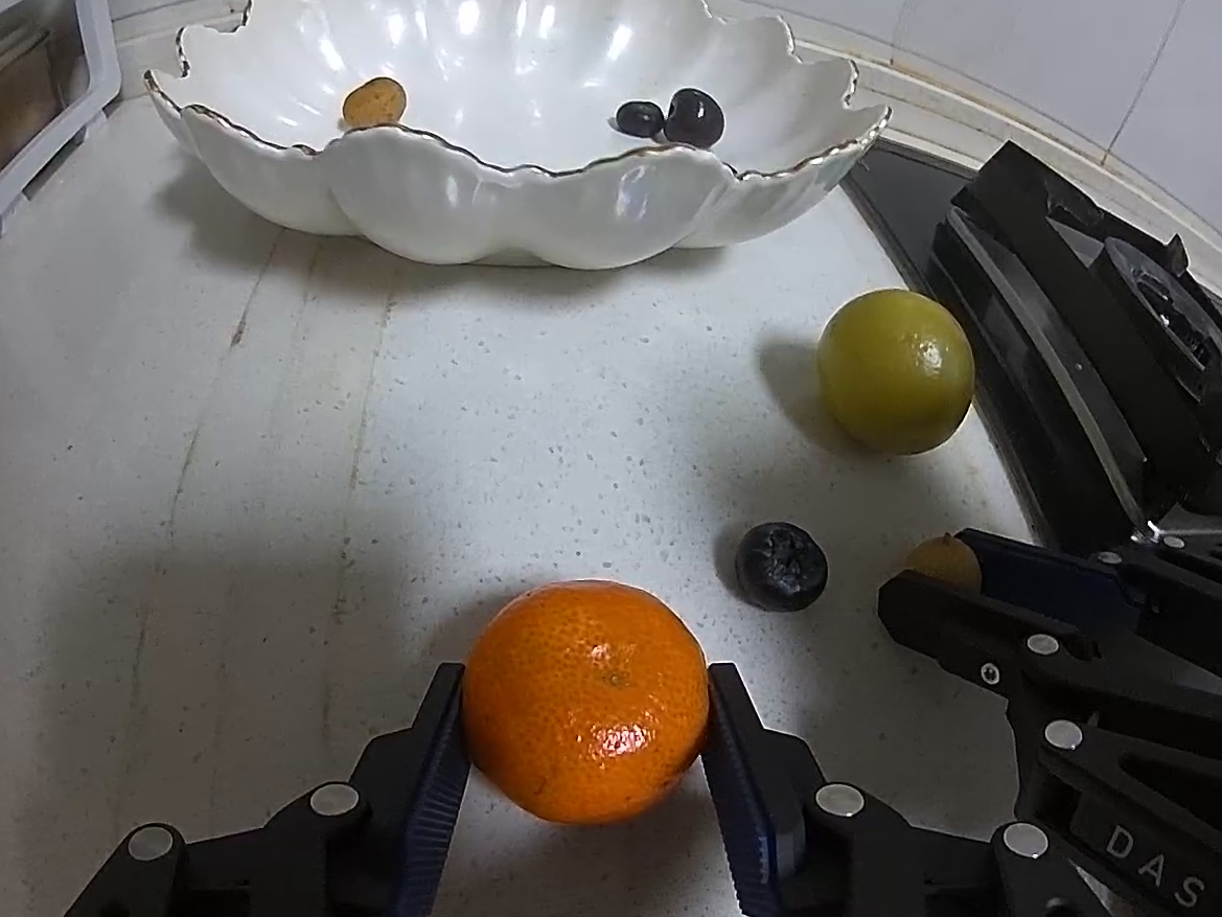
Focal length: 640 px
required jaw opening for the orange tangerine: 41 mm
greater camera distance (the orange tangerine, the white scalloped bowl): The white scalloped bowl
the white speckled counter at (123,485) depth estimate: 142 mm
